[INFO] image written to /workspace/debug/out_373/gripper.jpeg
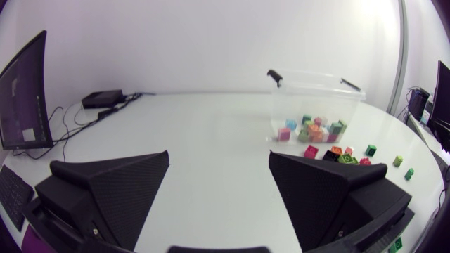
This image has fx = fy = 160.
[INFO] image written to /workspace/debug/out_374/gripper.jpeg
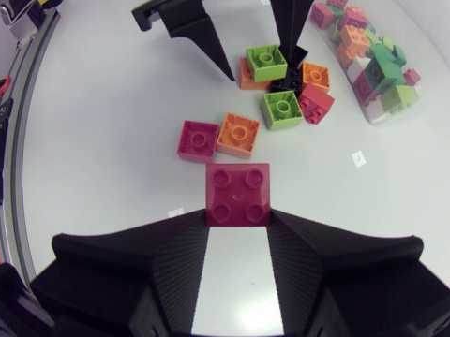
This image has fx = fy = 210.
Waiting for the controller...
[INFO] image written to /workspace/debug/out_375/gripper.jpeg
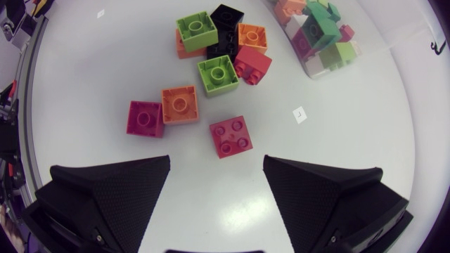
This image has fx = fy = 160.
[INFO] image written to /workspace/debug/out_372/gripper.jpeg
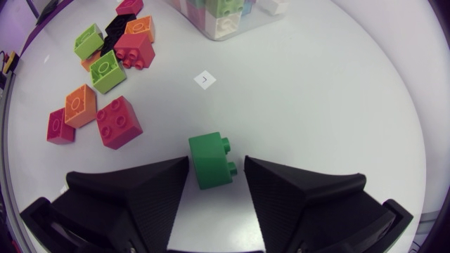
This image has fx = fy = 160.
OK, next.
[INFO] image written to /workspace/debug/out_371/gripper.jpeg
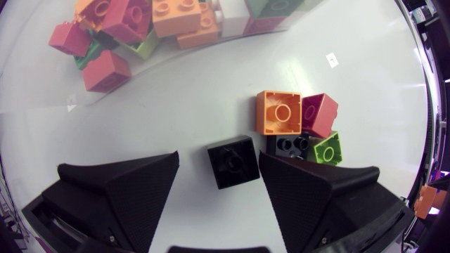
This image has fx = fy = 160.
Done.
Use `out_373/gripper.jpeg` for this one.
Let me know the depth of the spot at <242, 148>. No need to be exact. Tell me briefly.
Depth: 16 in.

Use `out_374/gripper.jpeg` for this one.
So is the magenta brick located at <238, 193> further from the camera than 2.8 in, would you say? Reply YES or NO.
YES.

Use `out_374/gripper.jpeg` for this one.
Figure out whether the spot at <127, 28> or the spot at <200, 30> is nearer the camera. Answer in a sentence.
The nearer one is the spot at <200, 30>.

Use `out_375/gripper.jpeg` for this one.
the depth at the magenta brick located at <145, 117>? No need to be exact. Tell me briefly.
Roughly 6 in from the viewpoint.

